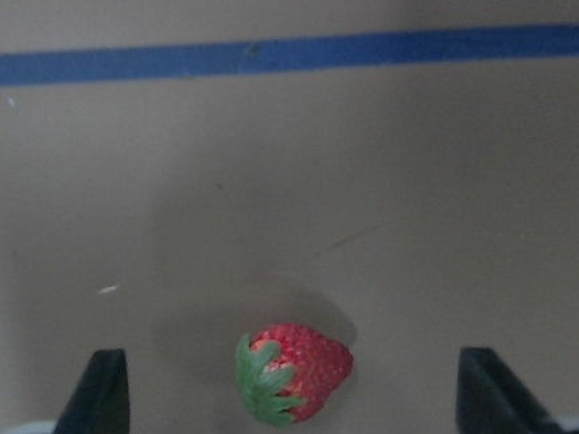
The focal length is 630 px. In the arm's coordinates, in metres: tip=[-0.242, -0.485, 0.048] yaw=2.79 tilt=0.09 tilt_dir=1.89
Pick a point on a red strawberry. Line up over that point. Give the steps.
Red strawberry: at (291, 367)
Where the gripper would land: (275, 293)
Error right in the image ≈ 0.004 m
Error up in the image ≈ -0.017 m
Image right, in the arm's axes = (cos(yaw), sin(yaw)) = (cos(2.79), sin(2.79)) = (-0.939, 0.344)
Image up, in the arm's axes = (-sin(yaw), cos(yaw)) = (-0.344, -0.939)
Move = error right × image right + error up × image up = 0.004 × (-0.939, 0.344) + (-0.017) × (-0.344, -0.939) = (0.002, 0.017) m
New position = tip + move = (-0.242, -0.485) + (0.002, 0.017) = (-0.240, -0.468) m
Length of the move = √(0.002² + 0.017²) = 0.017 m
Lined up before the move (within 0.02 m)? 0.017 < 0.02, so yes
